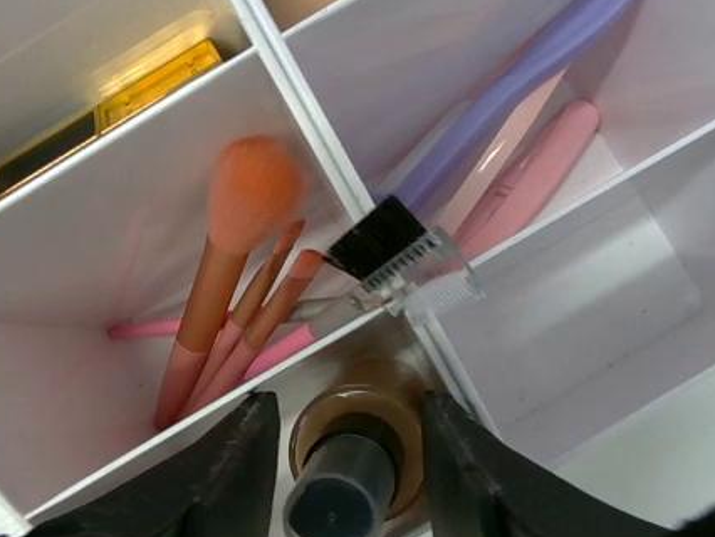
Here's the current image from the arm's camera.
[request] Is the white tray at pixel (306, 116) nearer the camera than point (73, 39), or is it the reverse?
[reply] the white tray at pixel (306, 116)
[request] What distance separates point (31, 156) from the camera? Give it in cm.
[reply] 18.2 centimeters
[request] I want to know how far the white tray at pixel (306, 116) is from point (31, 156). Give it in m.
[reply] 0.101 meters
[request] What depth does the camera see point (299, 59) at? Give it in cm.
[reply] 12.6 centimeters
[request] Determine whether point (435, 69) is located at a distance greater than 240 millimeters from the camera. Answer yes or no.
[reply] no
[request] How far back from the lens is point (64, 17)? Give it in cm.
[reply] 15.1 centimeters
